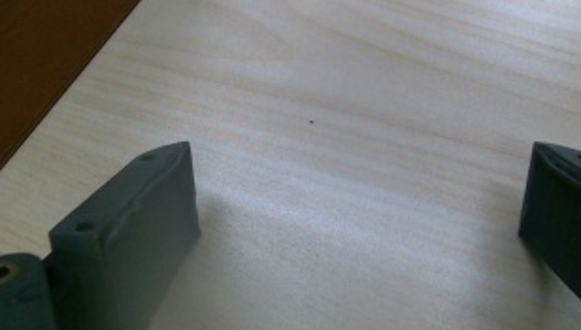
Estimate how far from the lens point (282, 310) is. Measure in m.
Looks like 0.106 m.
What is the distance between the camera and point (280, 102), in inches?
Depth: 5.2 in.
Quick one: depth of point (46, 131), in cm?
Approximately 13.1 cm.
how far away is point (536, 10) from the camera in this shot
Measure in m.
About 0.138 m from the camera.
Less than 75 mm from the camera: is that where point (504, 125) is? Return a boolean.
false
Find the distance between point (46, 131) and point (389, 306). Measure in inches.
Around 4.5 in.
